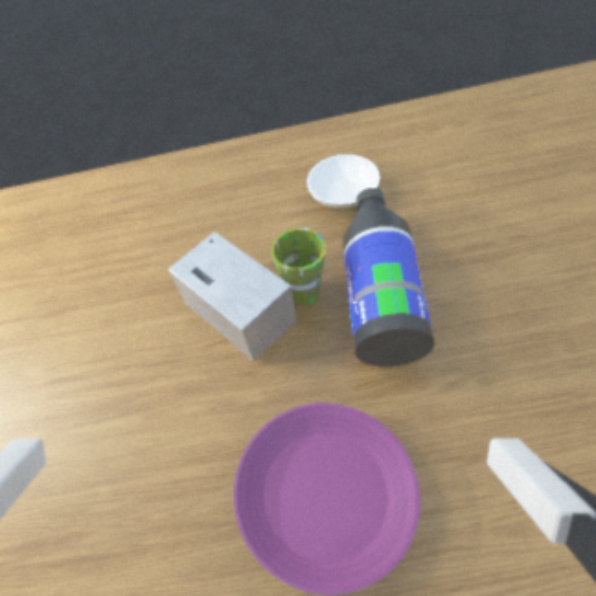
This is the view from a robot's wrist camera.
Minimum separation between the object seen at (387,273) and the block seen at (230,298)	5.2 cm
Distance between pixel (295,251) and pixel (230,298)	8.7 cm
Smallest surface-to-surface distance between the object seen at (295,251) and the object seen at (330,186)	8.9 cm
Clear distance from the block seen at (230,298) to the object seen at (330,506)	6.9 cm
